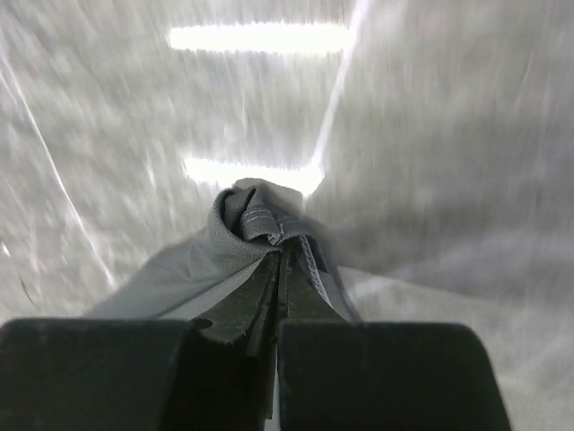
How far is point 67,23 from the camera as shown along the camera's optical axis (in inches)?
5.65

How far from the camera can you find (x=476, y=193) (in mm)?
119

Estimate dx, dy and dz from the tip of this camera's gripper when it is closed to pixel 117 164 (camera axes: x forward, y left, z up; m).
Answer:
(0.019, 0.079, 0.042)

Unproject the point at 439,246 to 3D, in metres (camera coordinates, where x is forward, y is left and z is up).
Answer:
(0.132, -0.055, -0.012)

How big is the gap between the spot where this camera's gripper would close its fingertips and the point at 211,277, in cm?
4.1

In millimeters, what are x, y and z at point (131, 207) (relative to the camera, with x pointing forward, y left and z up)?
(179, 83, 3)

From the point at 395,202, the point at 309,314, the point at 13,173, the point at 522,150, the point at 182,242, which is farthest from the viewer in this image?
the point at 13,173

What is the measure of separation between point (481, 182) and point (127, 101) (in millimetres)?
143

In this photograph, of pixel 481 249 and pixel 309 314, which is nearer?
pixel 309 314

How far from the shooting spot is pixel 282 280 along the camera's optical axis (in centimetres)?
10.7

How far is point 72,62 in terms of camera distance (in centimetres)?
15.1

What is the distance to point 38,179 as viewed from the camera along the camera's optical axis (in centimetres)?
19.4

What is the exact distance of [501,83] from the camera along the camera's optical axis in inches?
4.05

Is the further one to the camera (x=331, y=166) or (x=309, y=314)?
(x=331, y=166)

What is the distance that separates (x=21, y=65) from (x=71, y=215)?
0.257ft

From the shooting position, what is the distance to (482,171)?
0.12 metres

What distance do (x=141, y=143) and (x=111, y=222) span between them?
5.6cm

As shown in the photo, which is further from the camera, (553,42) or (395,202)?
(395,202)

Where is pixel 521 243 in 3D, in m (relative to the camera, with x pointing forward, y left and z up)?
(0.121, -0.079, -0.010)

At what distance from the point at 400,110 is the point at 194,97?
0.259 feet

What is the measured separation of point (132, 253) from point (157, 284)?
2.2 cm

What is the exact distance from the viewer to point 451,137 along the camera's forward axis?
11.4 centimetres

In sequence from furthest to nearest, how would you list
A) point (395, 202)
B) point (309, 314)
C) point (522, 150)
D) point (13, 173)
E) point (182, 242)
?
point (13, 173) > point (182, 242) > point (395, 202) > point (522, 150) > point (309, 314)

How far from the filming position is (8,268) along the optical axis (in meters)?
0.25

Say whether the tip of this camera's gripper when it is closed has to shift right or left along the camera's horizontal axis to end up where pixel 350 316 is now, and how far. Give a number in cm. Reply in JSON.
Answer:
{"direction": "right", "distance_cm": 3.1}

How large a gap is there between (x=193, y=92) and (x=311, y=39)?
5.2cm

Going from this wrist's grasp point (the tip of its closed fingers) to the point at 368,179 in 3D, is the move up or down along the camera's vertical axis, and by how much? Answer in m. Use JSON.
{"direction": "up", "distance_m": 0.031}
